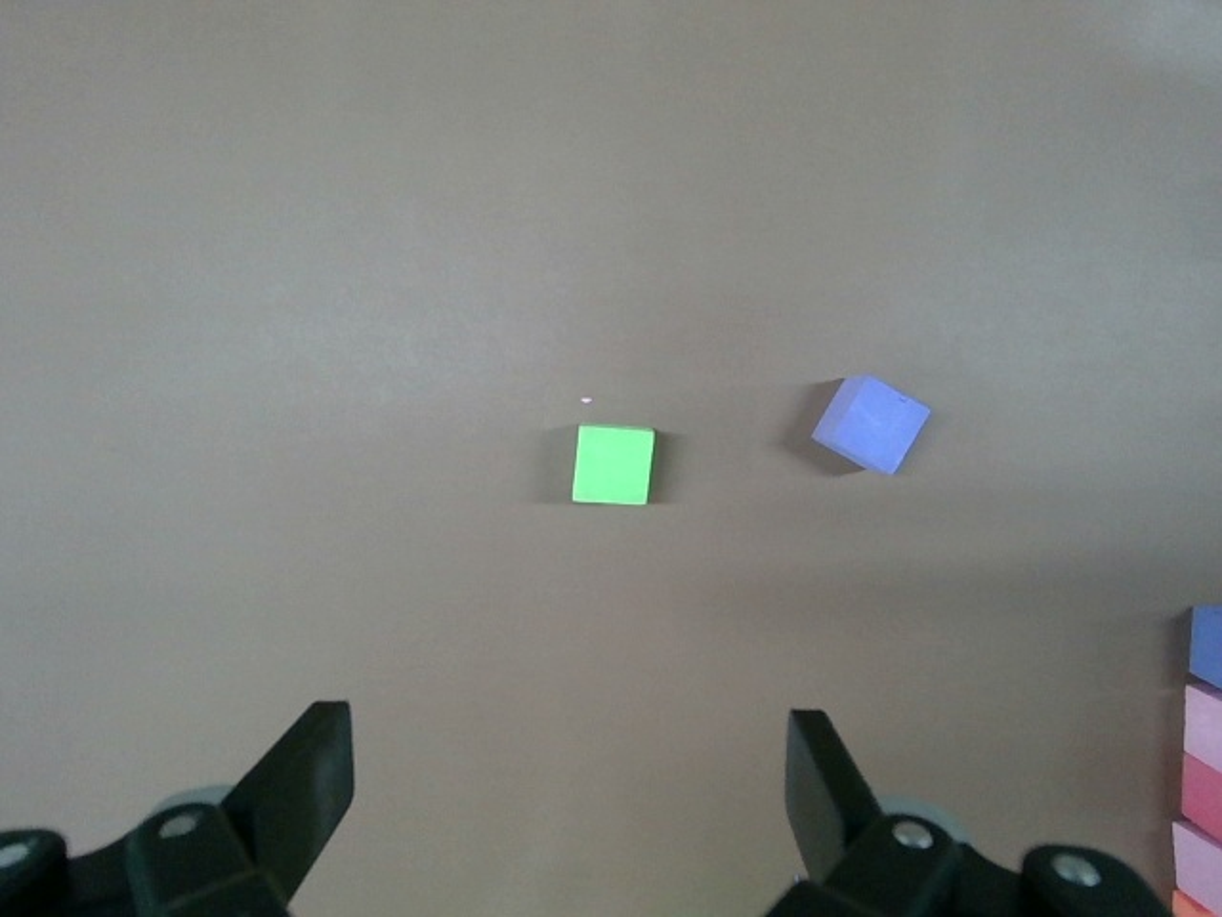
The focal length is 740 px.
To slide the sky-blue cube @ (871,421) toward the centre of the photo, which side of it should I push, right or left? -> Right.
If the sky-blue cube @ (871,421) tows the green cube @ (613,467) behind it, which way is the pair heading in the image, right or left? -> Right.
